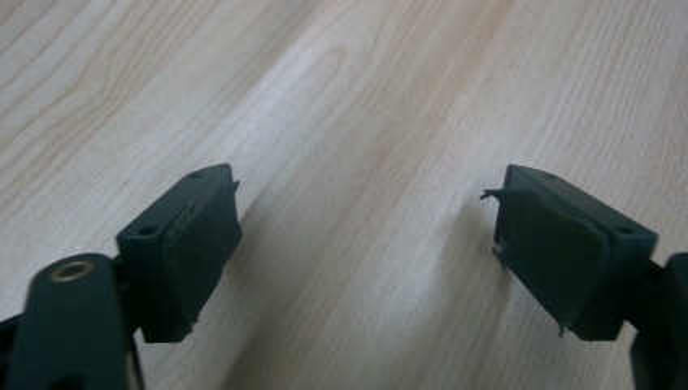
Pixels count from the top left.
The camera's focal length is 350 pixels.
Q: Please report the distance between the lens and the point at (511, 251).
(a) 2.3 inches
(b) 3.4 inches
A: (b)
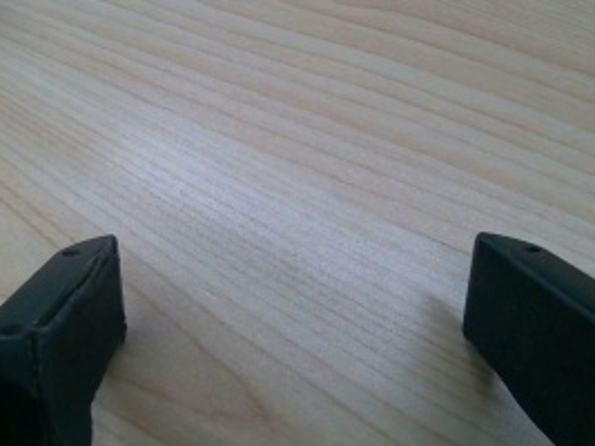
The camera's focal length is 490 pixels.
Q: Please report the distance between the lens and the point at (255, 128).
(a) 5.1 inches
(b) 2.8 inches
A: (a)
